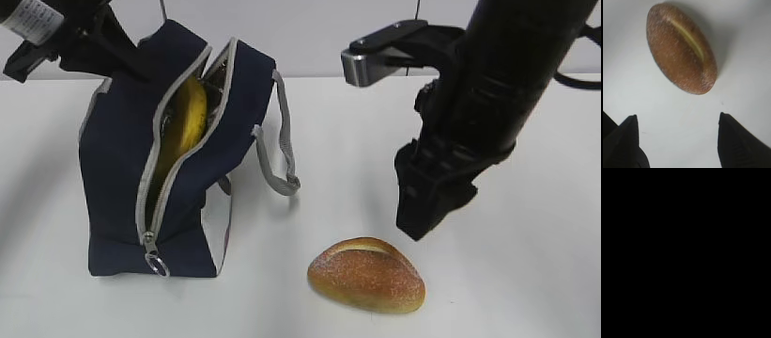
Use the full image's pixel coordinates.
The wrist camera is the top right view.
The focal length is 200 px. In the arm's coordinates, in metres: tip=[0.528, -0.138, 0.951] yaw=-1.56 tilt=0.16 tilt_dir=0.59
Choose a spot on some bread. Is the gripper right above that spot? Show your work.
Bread: pixel (680, 48)
Going straight down, the gripper lands at: (684, 80)
Gap right in the image ~ -0.004 m
Gap up in the image ~ 0.036 m
Image right, in the arm's axes = (cos(yaw), sin(yaw)) = (cos(-1.56), sin(-1.56)) = (0.011, -1.000)
Image up, in the arm's axes = (-sin(yaw), cos(yaw)) = (1.000, 0.011)
Move = gap right * image right + gap up * image up = -0.004 * (0.011, -1.000) + 0.036 * (1.000, 0.011) = (0.036, 0.004) m
Target = tip + move = (0.528, -0.138) + (0.036, 0.004) = (0.564, -0.134) m
Length of the move = sqrt(0.036**2 + 0.004**2) = 0.036 m
Lined up (within 0.02 m)? 0.036 >= 0.02, so no
